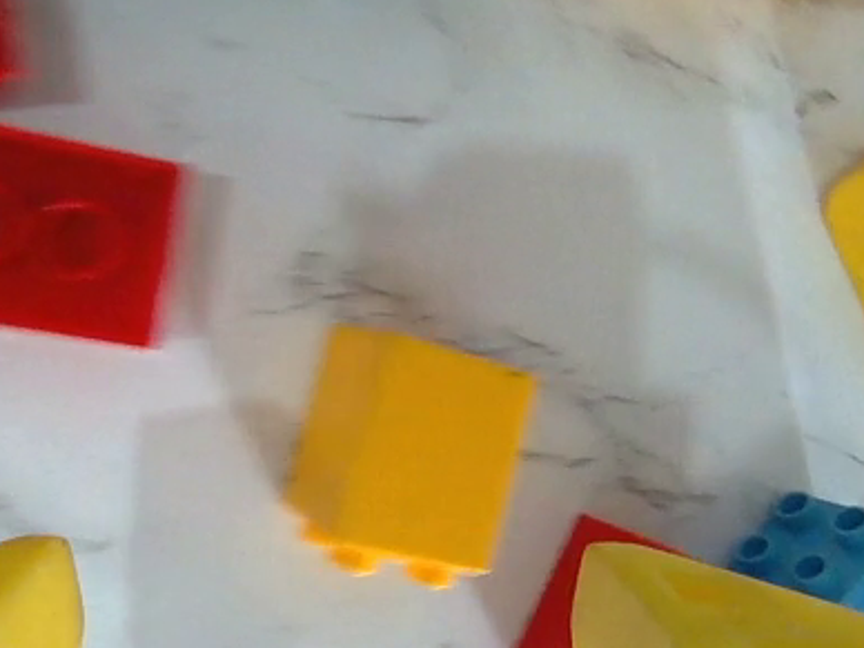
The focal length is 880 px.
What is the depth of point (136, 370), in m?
0.168
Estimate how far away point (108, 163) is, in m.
0.143
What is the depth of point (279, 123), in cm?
17.6
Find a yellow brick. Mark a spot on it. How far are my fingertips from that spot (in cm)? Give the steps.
Where the fingertips would meet: pixel (328, 586), depth ≈ 9.5 cm
Yellow brick: pixel (408, 448), depth ≈ 15.4 cm
Forward = object depth − fingertip depth = 15.4 − 9.5 = 5.9 cm
Right of the fingertips ≈ 1.5 cm
Down from the fingertips ≈ -0.6 cm
Straight-line distance = √(forward² + right² + down²) = √(5.9² + 1.5² + (-0.6)²) = 6.1 cm
